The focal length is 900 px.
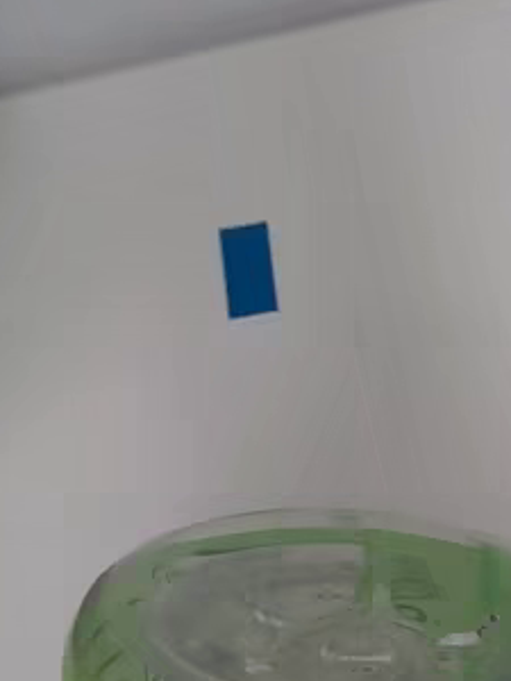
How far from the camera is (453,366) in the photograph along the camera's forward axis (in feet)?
1.044

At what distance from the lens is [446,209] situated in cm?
34.4

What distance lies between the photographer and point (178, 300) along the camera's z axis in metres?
0.347

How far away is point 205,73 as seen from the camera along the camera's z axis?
0.386m

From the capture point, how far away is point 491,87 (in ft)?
1.187

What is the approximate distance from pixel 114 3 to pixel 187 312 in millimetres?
126

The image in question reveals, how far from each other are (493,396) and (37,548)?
17.1 cm

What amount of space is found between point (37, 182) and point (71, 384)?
3.51 inches

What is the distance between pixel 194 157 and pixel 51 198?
59 millimetres

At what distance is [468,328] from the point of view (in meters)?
0.323

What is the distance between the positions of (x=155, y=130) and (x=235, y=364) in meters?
0.107

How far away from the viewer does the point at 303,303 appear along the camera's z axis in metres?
0.338

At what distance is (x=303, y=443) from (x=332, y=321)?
0.048 metres

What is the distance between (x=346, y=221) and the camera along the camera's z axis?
0.348 meters

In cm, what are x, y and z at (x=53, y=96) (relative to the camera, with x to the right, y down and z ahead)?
(-8.2, -9.8, 39.4)

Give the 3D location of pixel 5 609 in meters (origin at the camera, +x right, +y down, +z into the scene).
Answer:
(-0.088, 0.095, 0.309)

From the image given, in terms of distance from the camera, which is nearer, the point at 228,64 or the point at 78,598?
the point at 78,598

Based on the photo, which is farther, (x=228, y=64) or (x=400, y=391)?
(x=228, y=64)

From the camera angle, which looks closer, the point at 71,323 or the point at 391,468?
the point at 391,468

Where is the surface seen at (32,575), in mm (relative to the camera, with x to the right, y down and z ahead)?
(-79, 83, 313)

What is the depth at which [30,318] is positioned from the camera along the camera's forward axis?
0.354 m
